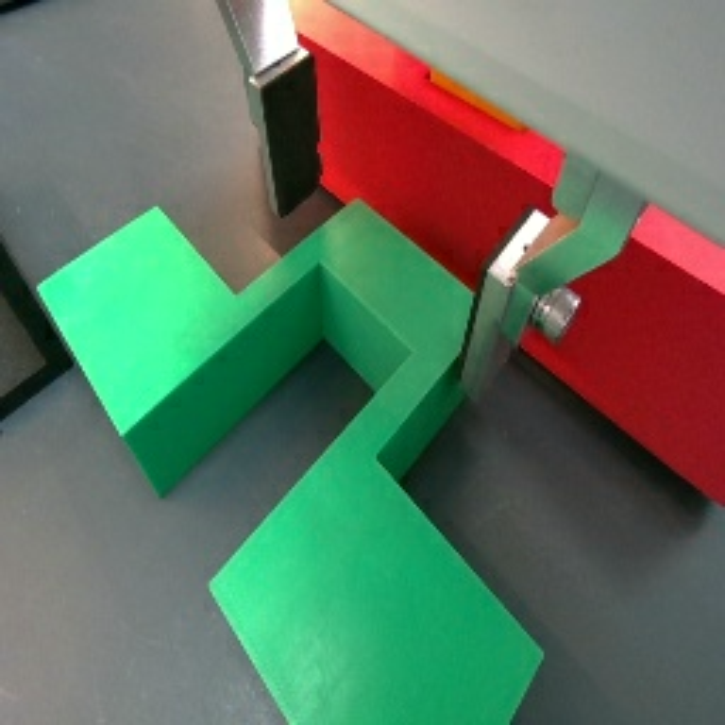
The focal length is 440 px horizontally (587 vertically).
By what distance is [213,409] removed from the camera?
14.0 centimetres

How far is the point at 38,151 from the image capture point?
23.1 cm

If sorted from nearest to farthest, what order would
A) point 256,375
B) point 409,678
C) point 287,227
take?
1. point 409,678
2. point 256,375
3. point 287,227

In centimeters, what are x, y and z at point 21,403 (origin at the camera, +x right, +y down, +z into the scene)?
(-11.9, 1.1, 15.7)

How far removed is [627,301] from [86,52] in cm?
32.6

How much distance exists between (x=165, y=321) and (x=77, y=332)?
0.087 feet

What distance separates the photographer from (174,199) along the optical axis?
21.2 centimetres

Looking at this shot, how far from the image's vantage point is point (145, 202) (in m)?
0.211

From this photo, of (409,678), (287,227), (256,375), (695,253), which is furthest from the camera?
(287,227)

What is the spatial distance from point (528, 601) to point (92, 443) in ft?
0.475

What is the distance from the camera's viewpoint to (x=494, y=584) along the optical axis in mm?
128

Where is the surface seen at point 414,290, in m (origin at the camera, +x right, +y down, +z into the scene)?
(0.019, -0.017, 0.142)

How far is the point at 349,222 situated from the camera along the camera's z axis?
0.158 meters

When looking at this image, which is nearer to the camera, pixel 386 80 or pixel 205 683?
pixel 205 683

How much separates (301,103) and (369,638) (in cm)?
13.9

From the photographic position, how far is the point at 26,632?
0.122 meters

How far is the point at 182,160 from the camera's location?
227 mm

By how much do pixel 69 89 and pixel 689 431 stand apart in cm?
32.9

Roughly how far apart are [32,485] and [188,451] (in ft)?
0.174

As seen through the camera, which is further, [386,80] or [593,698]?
[386,80]

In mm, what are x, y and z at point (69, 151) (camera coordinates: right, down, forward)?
(-150, -83, 231)

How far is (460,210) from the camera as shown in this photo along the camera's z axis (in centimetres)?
15.6

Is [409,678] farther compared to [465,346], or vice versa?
[465,346]
